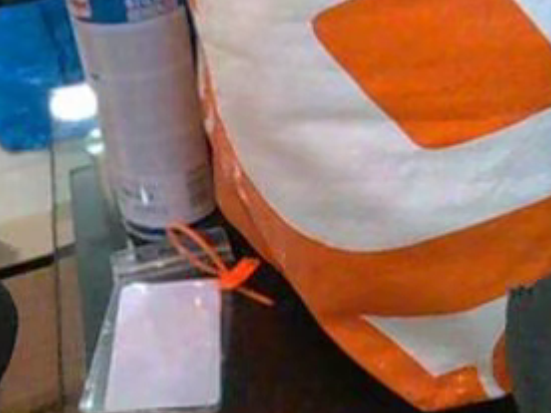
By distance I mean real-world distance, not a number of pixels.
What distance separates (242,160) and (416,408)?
0.127m

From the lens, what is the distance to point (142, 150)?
1.296ft

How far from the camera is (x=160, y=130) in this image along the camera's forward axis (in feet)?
1.269

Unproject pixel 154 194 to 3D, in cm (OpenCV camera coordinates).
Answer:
(-6.2, -0.6, 41.2)

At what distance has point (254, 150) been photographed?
29.7 centimetres

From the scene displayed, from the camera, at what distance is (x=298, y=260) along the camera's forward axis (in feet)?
1.030

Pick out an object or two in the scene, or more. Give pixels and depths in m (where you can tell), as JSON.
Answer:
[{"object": "clear card", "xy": [162, 348]}, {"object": "red-capped spray can", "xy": [136, 30], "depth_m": 0.356}]

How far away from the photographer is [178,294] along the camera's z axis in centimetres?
39.5

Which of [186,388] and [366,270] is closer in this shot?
[366,270]

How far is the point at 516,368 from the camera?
104 mm

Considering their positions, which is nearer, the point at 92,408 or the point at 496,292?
the point at 496,292

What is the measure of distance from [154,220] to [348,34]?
20.1cm

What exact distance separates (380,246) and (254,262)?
13.1 cm

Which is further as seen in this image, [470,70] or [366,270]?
[366,270]

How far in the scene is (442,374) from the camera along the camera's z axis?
0.320 meters

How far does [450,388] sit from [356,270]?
0.212ft

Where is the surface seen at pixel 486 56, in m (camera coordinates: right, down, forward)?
(0.061, -0.044, 0.249)

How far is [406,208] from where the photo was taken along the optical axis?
0.279 m
